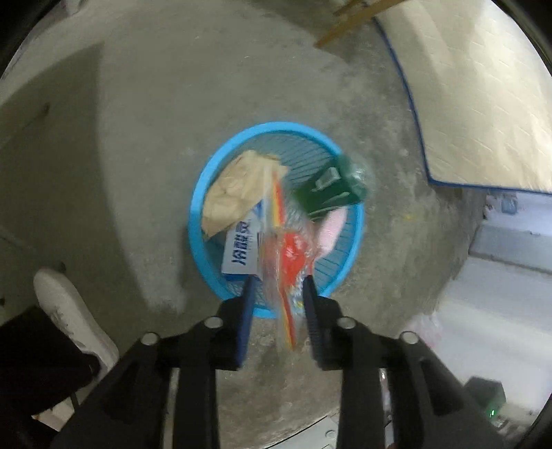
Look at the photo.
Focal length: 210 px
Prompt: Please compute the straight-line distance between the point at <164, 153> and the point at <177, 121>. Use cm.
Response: Around 4.5 centimeters

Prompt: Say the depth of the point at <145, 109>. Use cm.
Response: Around 19.9 centimeters

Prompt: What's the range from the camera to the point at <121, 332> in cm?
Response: Around 21.2 centimeters

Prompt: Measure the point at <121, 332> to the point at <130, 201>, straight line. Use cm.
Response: Around 17.8 centimeters

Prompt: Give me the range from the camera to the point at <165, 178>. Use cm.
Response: Around 22.5 centimeters

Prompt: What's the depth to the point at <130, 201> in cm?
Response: Around 21.0 centimeters

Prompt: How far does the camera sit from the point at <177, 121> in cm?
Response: Around 22.0 centimeters

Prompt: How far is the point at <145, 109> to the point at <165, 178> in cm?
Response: Around 10.0 centimeters

